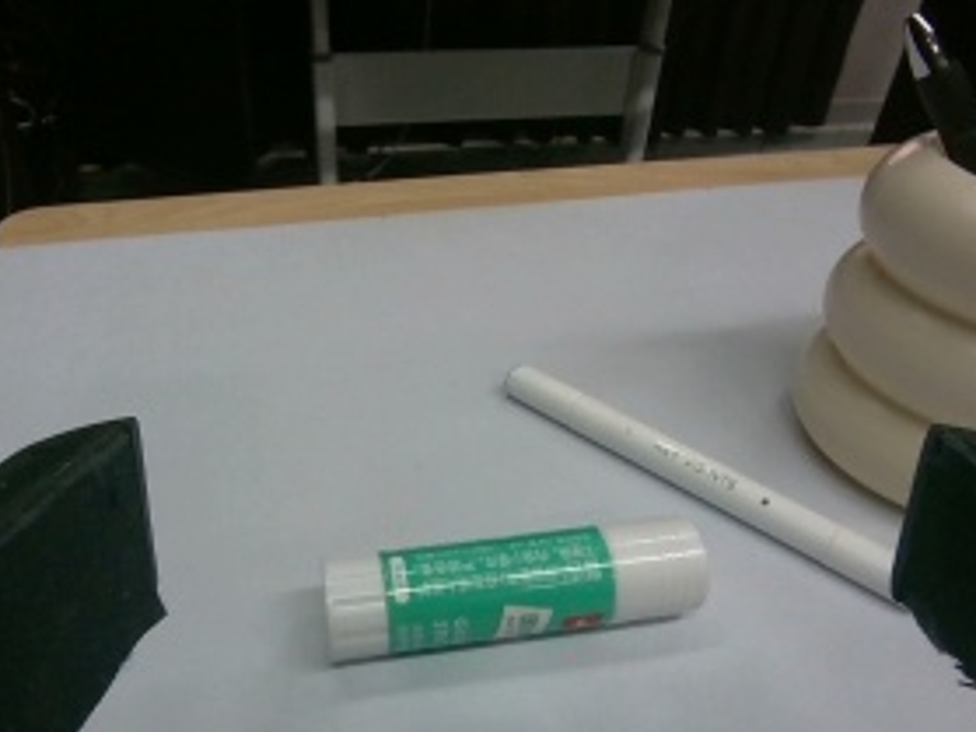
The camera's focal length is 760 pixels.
> Can you estimate how long the glue stick seen at (418, 600) is?
9.4 cm
> what depth is the white pen seen at (736, 495) at
23.1 cm
> the glue stick seen at (418, 600) how wide
2.4 cm
